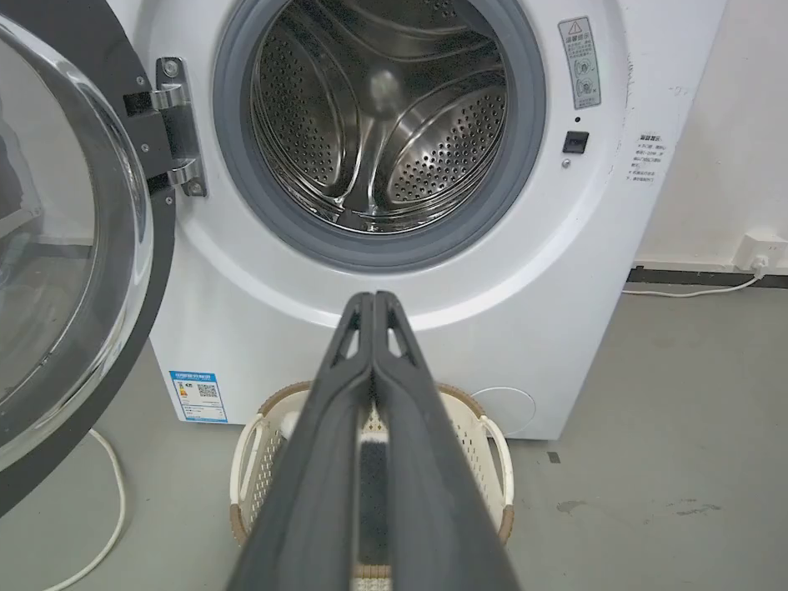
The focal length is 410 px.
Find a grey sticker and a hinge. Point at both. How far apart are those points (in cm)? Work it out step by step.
Grey sticker: at (574, 29), depth ≈ 36.2 cm
Hinge: at (167, 100), depth ≈ 39.4 cm
Difference across the image ≈ 39.2 cm
Depth difference = 39.4 − 36.2 = 3.2 cm
Distance = √(difference across the image² + depth difference²) = √(39.2² + 3.2²) = 39.3 cm
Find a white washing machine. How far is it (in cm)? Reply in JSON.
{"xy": [171, 164], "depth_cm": 40.6}
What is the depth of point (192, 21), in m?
0.372
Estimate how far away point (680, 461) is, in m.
0.644
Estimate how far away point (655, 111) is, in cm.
37.8
